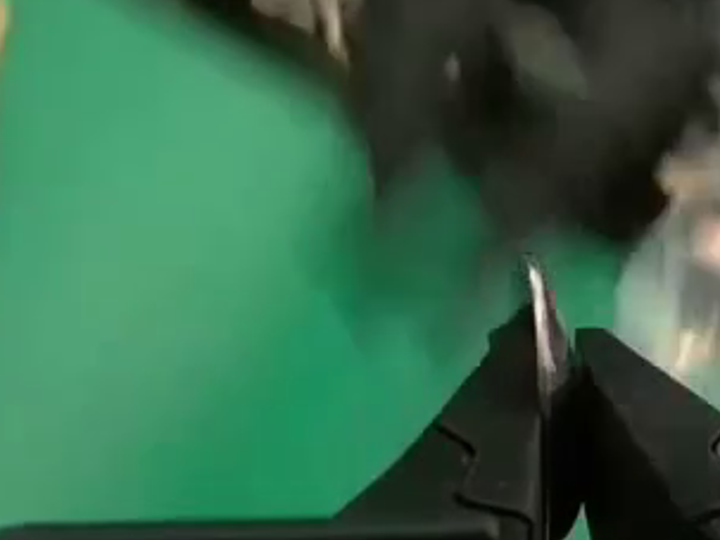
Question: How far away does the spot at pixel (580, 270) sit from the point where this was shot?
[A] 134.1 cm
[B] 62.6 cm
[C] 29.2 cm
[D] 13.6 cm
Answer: B

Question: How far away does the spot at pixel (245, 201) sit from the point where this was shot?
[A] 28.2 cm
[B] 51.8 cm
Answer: B

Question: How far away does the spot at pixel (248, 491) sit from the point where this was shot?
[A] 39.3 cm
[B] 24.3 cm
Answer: A

